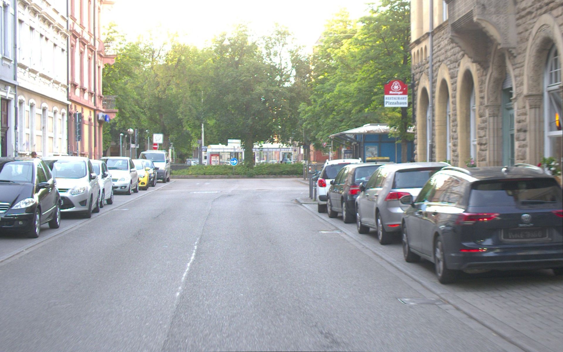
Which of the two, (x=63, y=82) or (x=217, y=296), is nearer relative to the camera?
(x=217, y=296)

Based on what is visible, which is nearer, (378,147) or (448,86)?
(448,86)

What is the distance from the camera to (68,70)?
51.0 m

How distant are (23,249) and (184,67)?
61855 mm

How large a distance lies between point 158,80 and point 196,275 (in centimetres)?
6577

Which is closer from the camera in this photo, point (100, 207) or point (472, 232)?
point (472, 232)

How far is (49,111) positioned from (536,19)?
28931 millimetres

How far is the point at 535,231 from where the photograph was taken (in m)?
11.8

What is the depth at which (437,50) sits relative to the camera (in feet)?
105

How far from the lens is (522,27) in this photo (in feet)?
72.6

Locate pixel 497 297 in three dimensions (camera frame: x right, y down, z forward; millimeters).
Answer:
(2485, 1420, 11441)

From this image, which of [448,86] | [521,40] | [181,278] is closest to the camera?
[181,278]

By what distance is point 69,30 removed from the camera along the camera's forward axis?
50.5 meters

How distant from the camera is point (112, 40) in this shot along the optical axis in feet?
220

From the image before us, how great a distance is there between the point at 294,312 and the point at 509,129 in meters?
15.2

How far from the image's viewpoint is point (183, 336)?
9.05 meters

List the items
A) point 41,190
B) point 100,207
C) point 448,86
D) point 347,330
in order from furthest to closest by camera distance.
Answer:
point 448,86, point 100,207, point 41,190, point 347,330

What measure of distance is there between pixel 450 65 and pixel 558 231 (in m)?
19.0

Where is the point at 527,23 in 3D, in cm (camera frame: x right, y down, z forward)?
(541, -322, 2189)

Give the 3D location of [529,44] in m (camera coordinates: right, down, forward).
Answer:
(5.46, -2.78, 21.97)

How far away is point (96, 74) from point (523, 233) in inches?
2021

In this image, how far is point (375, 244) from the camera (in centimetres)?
1881

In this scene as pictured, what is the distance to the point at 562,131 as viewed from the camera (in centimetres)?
2131
